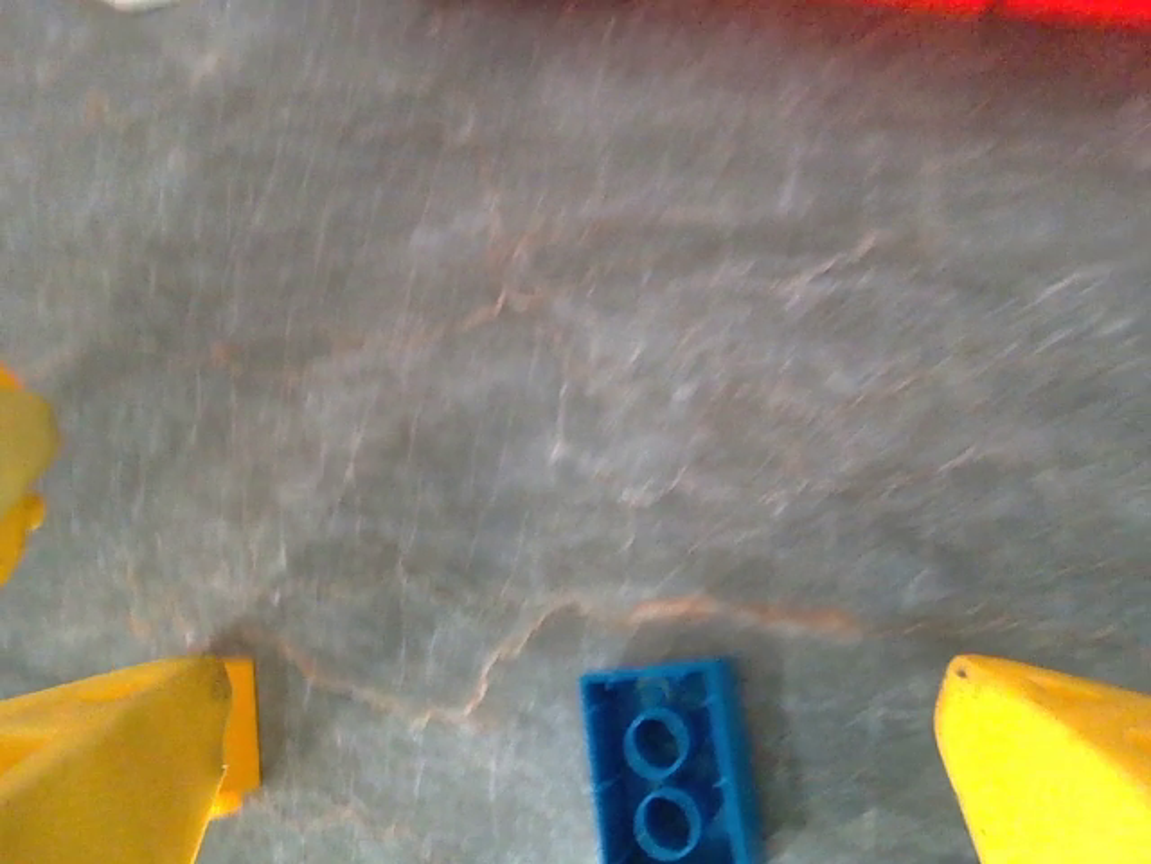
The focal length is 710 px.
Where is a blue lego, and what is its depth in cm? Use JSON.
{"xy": [666, 783], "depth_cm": 15.4}
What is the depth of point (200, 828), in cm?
8.8
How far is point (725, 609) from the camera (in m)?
0.173
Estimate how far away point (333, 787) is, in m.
0.204
